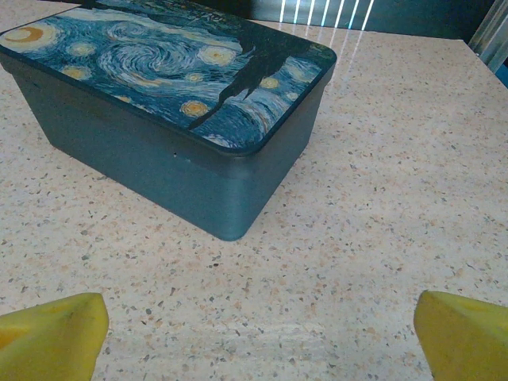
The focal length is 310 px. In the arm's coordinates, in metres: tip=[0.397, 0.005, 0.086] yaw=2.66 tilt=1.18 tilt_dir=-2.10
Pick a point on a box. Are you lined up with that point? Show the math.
Box: at (182, 103)
Going straight down, the gripper lands at: (243, 367)
Gap right in the image ~ -0.038 m
Gap up in the image ~ 0.098 m
Image right, in the arm's axes = (cos(yaw), sin(yaw)) = (cos(2.66), sin(2.66)) = (-0.886, 0.463)
Image up, in the arm's axes = (-sin(yaw), cos(yaw)) = (-0.463, -0.886)
Move = gap right * image right + gap up * image up = -0.038 * (-0.886, 0.463) + 0.098 * (-0.463, -0.886) = (-0.012, -0.104) m
New position = tip + move = (0.397, 0.005) + (-0.012, -0.104) = (0.385, -0.099) m
Length of the move = sqrt((-0.012)**2 + (-0.104)**2) = 0.105 m
Lined up (within 0.02 m)? 0.105 >= 0.02, so no
